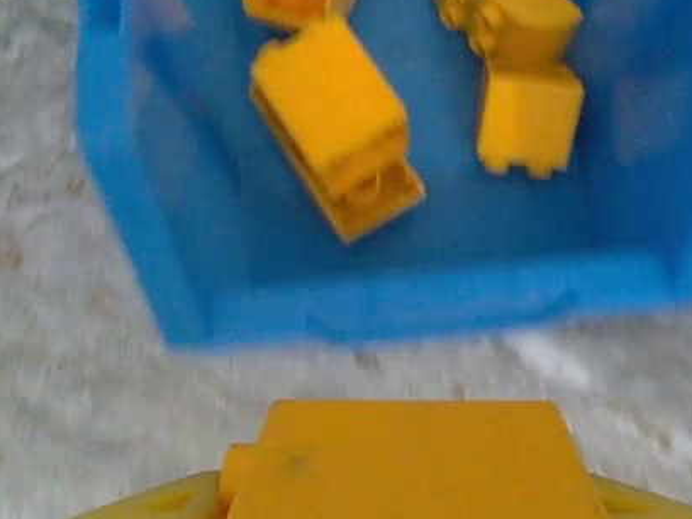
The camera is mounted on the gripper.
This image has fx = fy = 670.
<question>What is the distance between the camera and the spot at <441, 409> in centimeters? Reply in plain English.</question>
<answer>The z-distance from the camera to the spot at <441, 409> is 8.2 centimetres.</answer>
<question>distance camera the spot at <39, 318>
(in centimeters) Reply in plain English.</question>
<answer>The z-distance from the camera to the spot at <39, 318> is 24.3 centimetres.</answer>
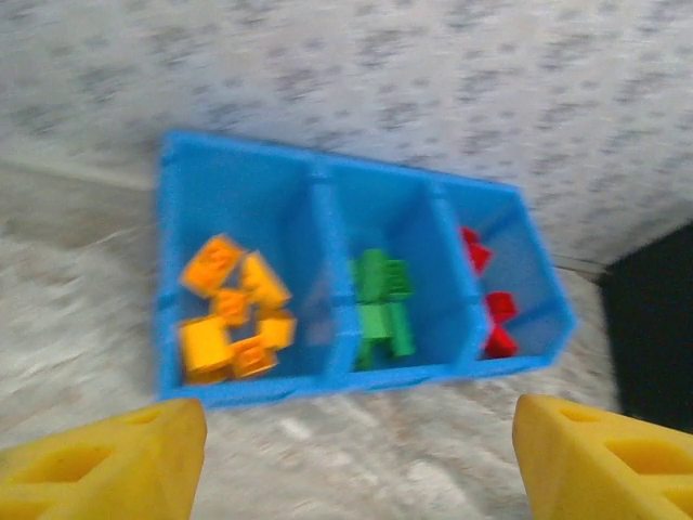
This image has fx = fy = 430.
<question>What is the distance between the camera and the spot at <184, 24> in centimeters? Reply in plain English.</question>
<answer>The z-distance from the camera to the spot at <184, 24> is 35.7 centimetres.</answer>
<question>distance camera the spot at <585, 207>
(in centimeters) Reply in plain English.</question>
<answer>The z-distance from the camera to the spot at <585, 207> is 65.3 centimetres.</answer>
